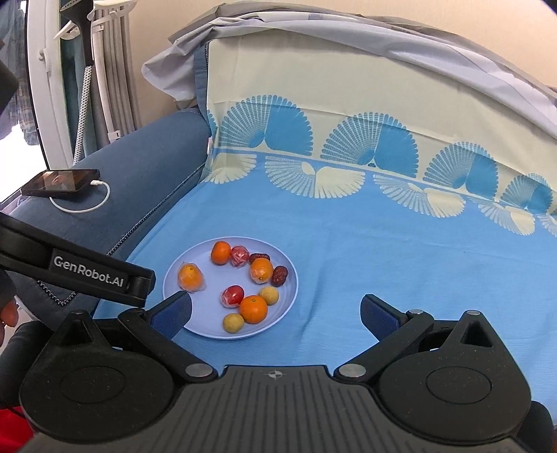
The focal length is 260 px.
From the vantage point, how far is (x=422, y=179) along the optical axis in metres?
0.660

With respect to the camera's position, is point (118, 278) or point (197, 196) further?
point (197, 196)

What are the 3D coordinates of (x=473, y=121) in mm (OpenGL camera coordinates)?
(565, 321, -538)

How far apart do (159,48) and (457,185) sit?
1193 millimetres

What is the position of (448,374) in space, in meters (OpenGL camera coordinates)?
(0.043, -0.035, -0.047)

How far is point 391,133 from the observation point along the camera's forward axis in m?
0.625

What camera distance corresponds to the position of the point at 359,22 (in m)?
0.516

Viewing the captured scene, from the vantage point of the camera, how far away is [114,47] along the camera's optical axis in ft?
2.227

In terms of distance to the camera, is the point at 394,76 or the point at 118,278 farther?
the point at 394,76

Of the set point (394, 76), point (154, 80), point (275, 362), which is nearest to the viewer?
point (275, 362)

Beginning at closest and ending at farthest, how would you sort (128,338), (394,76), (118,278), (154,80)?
(128,338) < (118,278) < (394,76) < (154,80)

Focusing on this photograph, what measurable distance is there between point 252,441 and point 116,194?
460 mm

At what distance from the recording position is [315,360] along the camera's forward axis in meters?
0.296

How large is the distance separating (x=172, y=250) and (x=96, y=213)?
0.517 ft

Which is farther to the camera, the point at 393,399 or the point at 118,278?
the point at 118,278

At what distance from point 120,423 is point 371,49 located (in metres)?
0.766

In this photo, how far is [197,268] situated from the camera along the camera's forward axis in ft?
1.235

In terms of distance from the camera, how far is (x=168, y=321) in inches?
4.06

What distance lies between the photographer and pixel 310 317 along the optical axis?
34.7 cm

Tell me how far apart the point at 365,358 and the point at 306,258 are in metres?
0.392

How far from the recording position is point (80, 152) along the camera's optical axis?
0.635 metres

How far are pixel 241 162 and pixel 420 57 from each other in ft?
1.962

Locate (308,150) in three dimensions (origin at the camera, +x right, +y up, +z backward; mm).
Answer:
(88, 230, -698)
